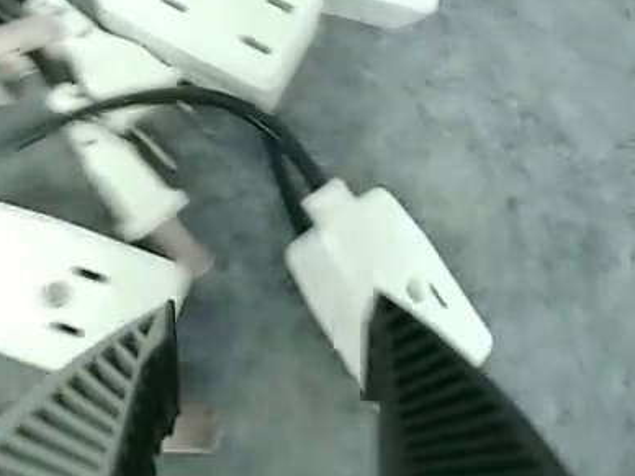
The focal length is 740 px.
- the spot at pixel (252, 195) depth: 18.9 centimeters.
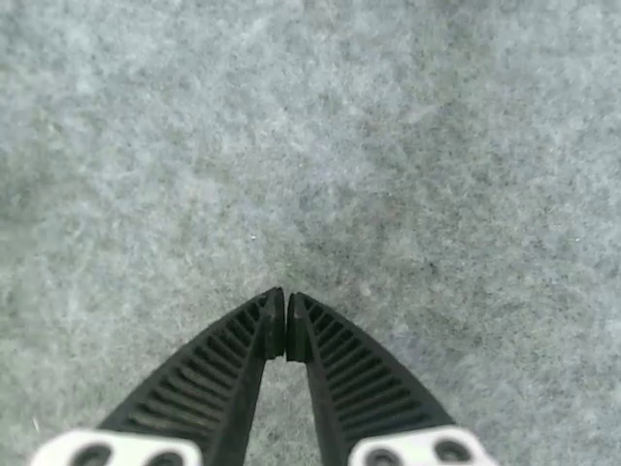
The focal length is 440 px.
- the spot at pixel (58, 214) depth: 13.0 centimeters.
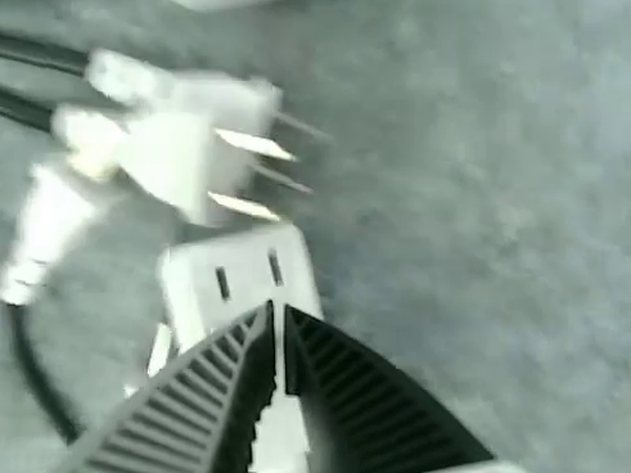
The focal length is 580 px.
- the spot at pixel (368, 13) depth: 12.5 centimeters.
